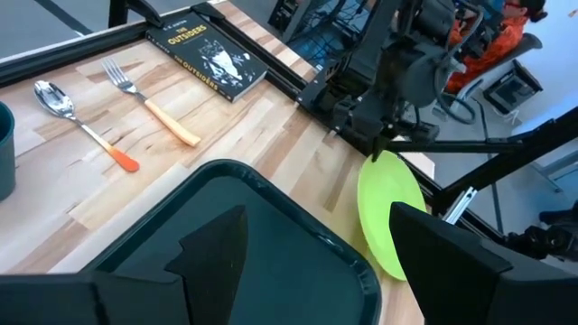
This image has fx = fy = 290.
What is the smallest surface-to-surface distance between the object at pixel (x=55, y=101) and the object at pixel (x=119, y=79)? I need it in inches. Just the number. 3.1
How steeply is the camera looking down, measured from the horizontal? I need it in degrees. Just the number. 44
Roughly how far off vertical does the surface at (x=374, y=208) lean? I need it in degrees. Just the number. 69
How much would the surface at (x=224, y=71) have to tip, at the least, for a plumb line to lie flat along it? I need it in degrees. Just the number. 88
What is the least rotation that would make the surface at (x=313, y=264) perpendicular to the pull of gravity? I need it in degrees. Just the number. 1
